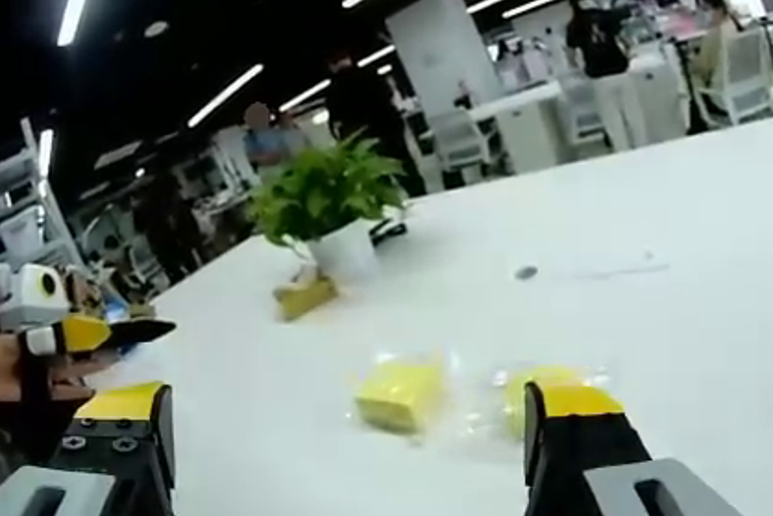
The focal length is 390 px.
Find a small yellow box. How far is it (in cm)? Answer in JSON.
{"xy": [400, 398], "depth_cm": 39.6}
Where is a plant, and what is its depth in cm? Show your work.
Pixel: (341, 185)
Opposite edges: (250, 214), (400, 166)
Size in pixels = √((400 − 250)² + (214 − 166)²) = 157 px
True size ≈ 36.9 cm
Depth = focal length × true size / size in pixels = 390 × 36.9 / 157 = 91.7 cm
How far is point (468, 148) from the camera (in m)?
3.424
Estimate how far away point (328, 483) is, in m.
0.354
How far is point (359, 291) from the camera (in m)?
0.836
